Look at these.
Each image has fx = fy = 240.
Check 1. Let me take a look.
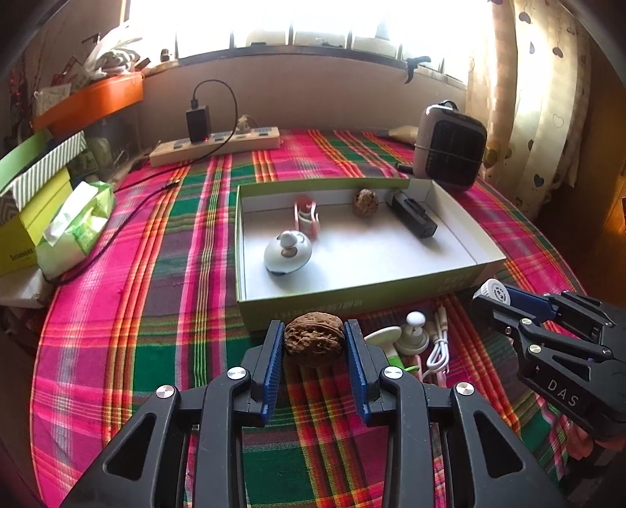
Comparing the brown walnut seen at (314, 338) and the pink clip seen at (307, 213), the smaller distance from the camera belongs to the brown walnut.
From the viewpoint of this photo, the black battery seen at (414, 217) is 24.0cm away.
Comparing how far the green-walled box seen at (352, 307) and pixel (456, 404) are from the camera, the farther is the green-walled box seen at (352, 307).
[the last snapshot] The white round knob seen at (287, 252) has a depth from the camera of 18.5cm.
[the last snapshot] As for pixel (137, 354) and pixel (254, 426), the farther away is pixel (137, 354).
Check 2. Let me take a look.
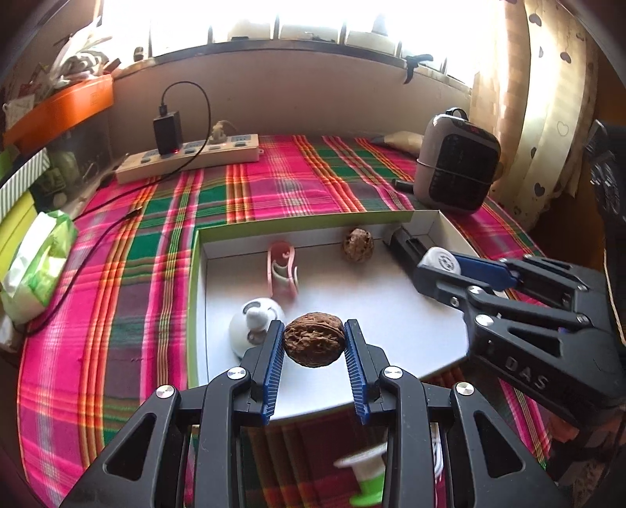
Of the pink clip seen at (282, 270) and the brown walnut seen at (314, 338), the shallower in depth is the brown walnut.
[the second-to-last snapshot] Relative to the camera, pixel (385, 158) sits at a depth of 40.8cm.
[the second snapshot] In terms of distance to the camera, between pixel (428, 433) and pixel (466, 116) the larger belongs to pixel (466, 116).
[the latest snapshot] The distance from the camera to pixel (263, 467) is 10.1cm.
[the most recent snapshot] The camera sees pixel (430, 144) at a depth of 24.5cm.
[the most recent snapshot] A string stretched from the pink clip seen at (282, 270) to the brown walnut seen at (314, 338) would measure 8.9cm.
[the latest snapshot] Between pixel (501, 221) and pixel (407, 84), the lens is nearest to pixel (501, 221).
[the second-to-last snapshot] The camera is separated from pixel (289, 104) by 48.1cm.
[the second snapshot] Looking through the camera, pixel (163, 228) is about 22.6cm away.
